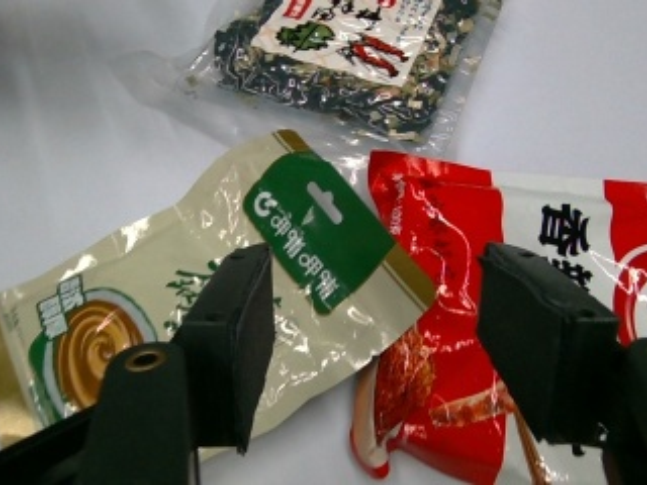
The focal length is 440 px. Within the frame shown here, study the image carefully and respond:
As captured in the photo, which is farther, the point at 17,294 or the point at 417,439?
the point at 17,294

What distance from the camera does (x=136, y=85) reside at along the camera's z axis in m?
0.29

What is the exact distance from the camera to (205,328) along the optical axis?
0.07 meters

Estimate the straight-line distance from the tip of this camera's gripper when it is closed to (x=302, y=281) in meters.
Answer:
0.09

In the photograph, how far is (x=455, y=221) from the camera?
0.647ft

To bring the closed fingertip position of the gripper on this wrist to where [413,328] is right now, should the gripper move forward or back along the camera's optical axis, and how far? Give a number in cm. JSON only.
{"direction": "forward", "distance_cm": 6.2}

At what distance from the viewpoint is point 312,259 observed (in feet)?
0.63

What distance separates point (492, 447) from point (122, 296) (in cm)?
16.7

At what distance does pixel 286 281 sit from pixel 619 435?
0.15 meters

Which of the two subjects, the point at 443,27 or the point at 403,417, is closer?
the point at 403,417

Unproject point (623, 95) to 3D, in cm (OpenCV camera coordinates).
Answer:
(18.1, -8.8, 25.7)

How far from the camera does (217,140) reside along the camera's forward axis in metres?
0.26

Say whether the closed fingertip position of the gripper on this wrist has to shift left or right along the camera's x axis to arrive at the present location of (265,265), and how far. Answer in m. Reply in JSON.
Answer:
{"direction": "left", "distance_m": 0.025}

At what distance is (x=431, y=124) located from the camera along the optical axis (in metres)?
0.24

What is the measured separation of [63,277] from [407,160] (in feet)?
0.58

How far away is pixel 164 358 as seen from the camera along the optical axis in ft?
0.22

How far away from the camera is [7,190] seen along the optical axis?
0.25 metres

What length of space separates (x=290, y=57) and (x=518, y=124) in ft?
0.46

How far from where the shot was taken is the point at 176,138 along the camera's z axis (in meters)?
0.26

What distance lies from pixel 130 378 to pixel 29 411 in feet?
0.51

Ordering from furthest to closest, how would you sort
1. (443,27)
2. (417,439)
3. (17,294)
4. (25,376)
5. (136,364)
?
1. (443,27)
2. (17,294)
3. (25,376)
4. (417,439)
5. (136,364)

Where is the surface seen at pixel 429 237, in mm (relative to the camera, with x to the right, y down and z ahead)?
(47, -2, 194)

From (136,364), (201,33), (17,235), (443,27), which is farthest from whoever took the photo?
(201,33)

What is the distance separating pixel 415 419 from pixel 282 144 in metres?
0.14

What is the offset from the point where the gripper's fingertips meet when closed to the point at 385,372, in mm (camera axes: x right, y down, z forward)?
(11, 45, 59)

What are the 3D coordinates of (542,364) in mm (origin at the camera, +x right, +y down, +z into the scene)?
(38, 21, 74)

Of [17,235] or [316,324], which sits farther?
[17,235]
